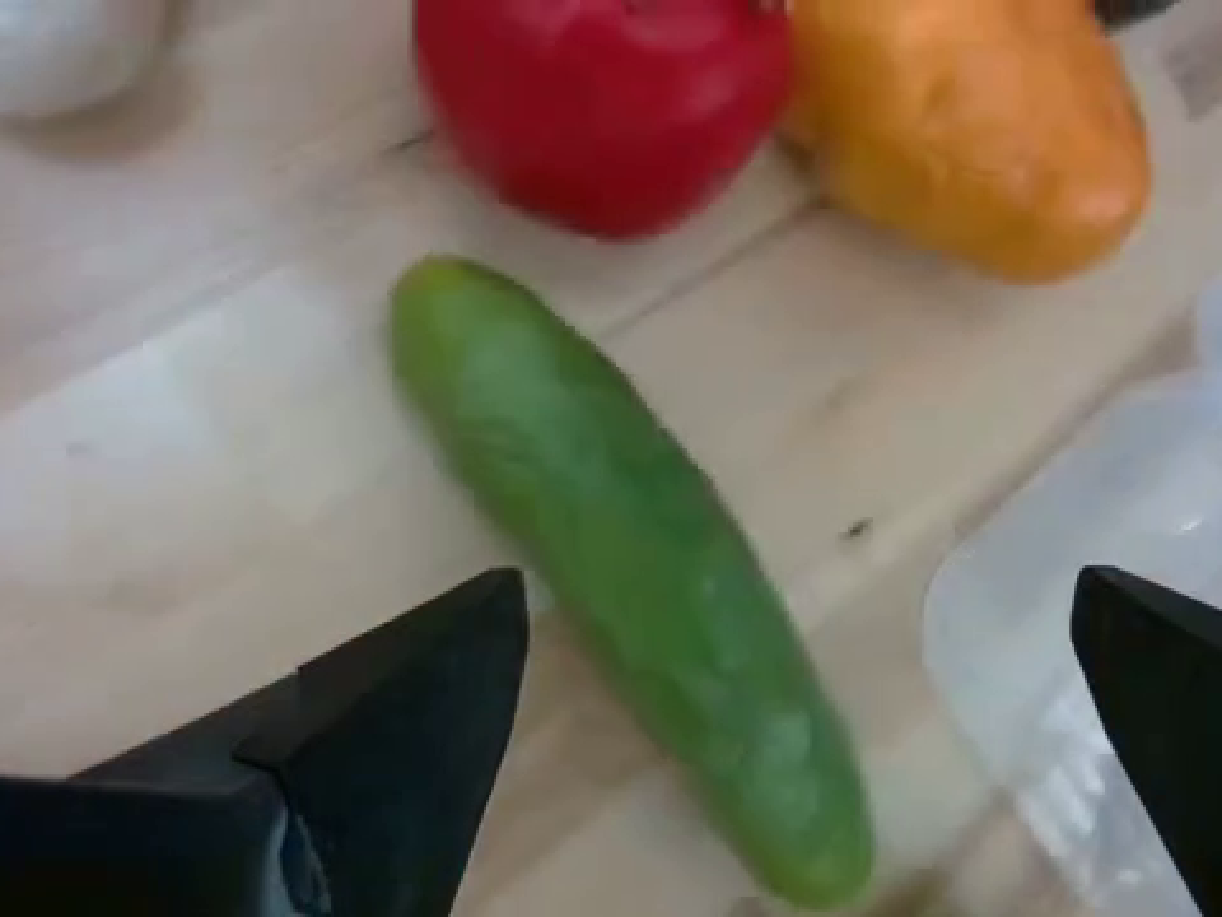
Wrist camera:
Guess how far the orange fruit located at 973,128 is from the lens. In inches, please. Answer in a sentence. In this image, the depth of the orange fruit located at 973,128 is roughly 6.6 in.
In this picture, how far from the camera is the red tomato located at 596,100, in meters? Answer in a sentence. Measured from the camera, the red tomato located at 596,100 is 0.132 m away.
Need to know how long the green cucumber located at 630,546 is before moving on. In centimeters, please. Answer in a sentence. The maximum extent of the green cucumber located at 630,546 is roughly 15.9 cm.
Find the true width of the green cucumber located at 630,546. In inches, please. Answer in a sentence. Measured across, the green cucumber located at 630,546 comes to 1.5 in.
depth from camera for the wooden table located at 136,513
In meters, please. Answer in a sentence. The depth of the wooden table located at 136,513 is 0.154 m.
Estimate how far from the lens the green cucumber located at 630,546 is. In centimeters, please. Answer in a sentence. In this image, the depth of the green cucumber located at 630,546 is roughly 15.4 cm.
